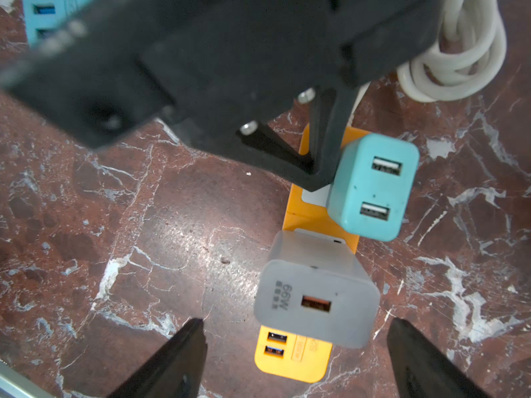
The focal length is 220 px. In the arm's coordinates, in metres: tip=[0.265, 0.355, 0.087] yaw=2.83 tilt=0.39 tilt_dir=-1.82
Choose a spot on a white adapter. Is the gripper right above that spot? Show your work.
White adapter: pixel (318, 293)
Spot straight below the gripper: (298, 328)
Error right in the picture ≈ 0.008 m
Error up in the picture ≈ 0.015 m
Picture right, in the arm's axes = (cos(yaw), sin(yaw)) = (cos(2.83), sin(2.83)) = (-0.952, 0.307)
Picture up, in the arm's axes = (-sin(yaw), cos(yaw)) = (-0.307, -0.952)
Move = error right × picture right + error up × picture up = 0.008 × (-0.952, 0.307) + 0.015 × (-0.307, -0.952) = (-0.012, -0.012) m
Target = tip + move = (0.265, 0.355) + (-0.012, -0.012) = (0.253, 0.343) m
Distance to move = √((-0.012)² + (-0.012)²) = 0.017 m
Lined up (within 0.02 m)? 0.017 < 0.02, so yes
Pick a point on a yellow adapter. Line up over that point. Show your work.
Yellow adapter: pixel (291, 355)
Spot straight below the gripper: (298, 328)
Error right in the picture ≈ -0.005 m
Error up in the picture ≈ -0.049 m
Picture right, in the arm's axes = (cos(yaw), sin(yaw)) = (cos(2.83), sin(2.83)) = (-0.952, 0.307)
Picture up, in the arm's axes = (-sin(yaw), cos(yaw)) = (-0.307, -0.952)
Move = error right × picture right + error up × picture up = -0.005 × (-0.952, 0.307) + (-0.049) × (-0.307, -0.952) = (0.020, 0.045) m
Target = tip + move = (0.265, 0.355) + (0.020, 0.045) = (0.285, 0.400) m
Distance to move = √(0.020² + 0.045²) = 0.049 m
Lined up before the move (within 0.02 m)? 0.049 ≥ 0.02, so no
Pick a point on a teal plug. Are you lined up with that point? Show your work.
Teal plug: pixel (378, 166)
Spot straight below the gripper: (298, 328)
Error right in the picture ≈ 0.032 m
Error up in the picture ≈ 0.064 m
Picture right, in the arm's axes = (cos(yaw), sin(yaw)) = (cos(2.83), sin(2.83)) = (-0.952, 0.307)
Picture up, in the arm's axes = (-sin(yaw), cos(yaw)) = (-0.307, -0.952)
Move = error right × picture right + error up × picture up = 0.032 × (-0.952, 0.307) + 0.064 × (-0.307, -0.952) = (-0.050, -0.051) m
Target = tip + move = (0.265, 0.355) + (-0.050, -0.051) = (0.215, 0.304) m
Distance to move = √((-0.050)² + (-0.051)²) = 0.071 m
Lined up (within 0.02 m)? 0.071 ≥ 0.02, so no
